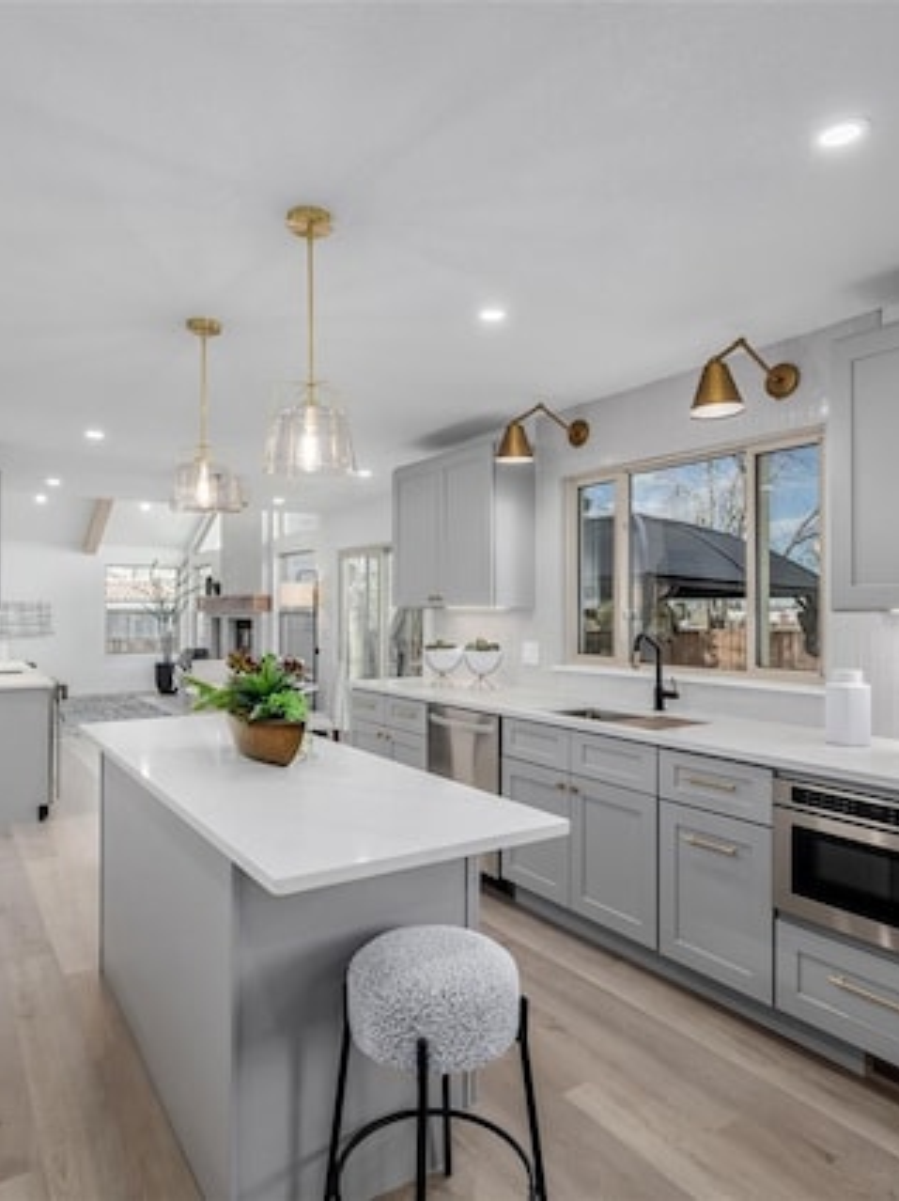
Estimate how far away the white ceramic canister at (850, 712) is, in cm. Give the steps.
Opposite edges: (847, 668), (847, 745)
Actual size ≈ 26.2 cm
Size in the image = 745 - 668 = 77 px
Focal length ≈ 810 px
Distance from the camera = focal length · actual size / size in the image = 810 · 26.2 / 77 = 275.6 cm
